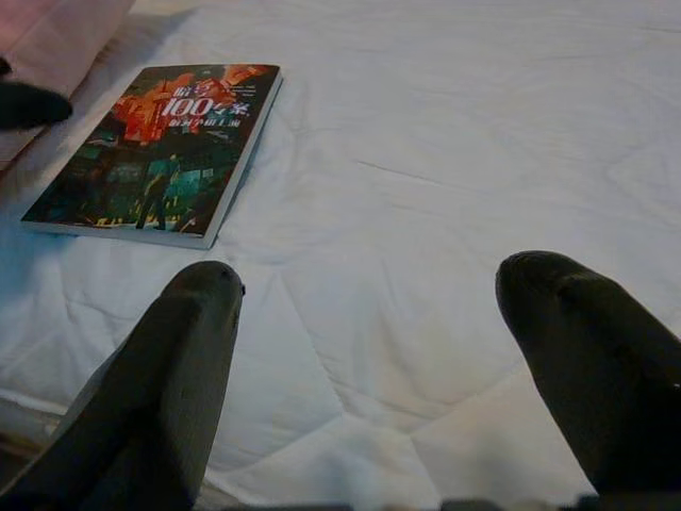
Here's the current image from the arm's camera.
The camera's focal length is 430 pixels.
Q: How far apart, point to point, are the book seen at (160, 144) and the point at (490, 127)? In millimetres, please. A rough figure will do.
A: 252
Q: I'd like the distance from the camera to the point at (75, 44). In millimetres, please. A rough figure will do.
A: 389
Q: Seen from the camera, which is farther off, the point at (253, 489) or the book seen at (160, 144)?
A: book seen at (160, 144)
